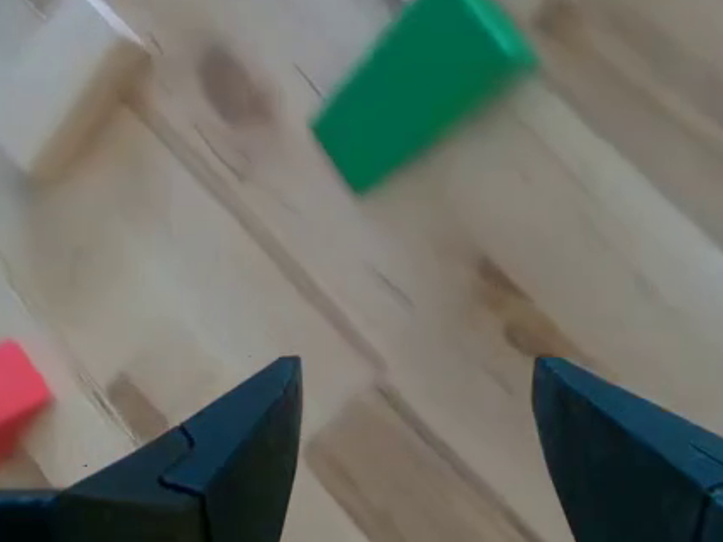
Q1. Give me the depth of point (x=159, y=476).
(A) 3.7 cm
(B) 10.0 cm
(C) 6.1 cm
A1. (C)

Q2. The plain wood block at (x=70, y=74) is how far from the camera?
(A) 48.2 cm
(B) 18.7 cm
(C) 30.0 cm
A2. (B)

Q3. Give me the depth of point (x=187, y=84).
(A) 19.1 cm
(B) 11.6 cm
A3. (A)

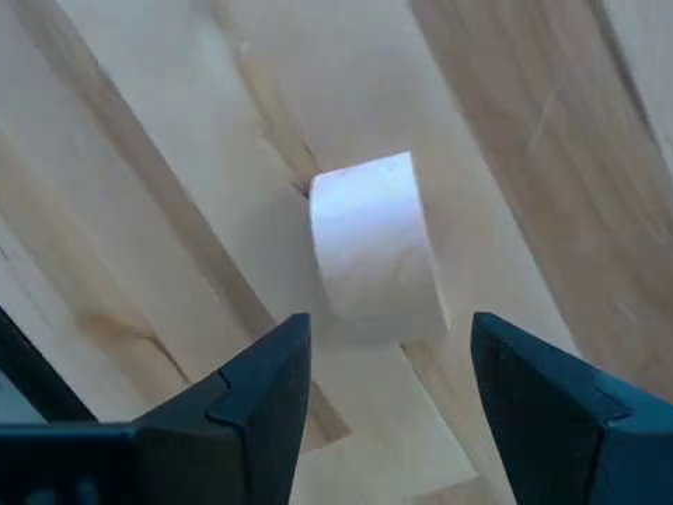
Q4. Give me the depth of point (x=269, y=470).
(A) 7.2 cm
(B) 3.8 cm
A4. (A)

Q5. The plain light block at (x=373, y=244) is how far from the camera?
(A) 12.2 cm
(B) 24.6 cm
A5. (A)

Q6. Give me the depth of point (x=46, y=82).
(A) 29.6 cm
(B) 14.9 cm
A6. (B)

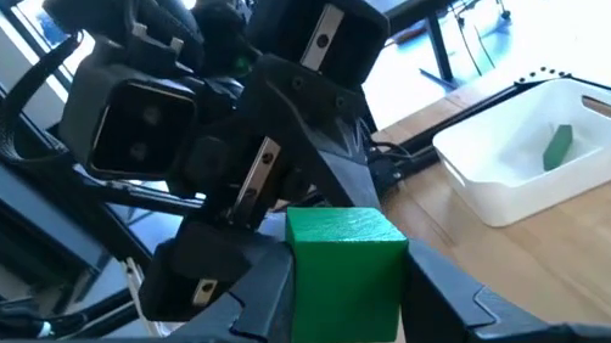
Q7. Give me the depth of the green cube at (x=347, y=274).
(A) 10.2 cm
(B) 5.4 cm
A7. (A)

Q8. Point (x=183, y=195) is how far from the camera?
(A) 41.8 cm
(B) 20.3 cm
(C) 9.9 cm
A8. (B)

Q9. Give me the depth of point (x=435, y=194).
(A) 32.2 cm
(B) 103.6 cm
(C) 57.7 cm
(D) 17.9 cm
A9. (C)

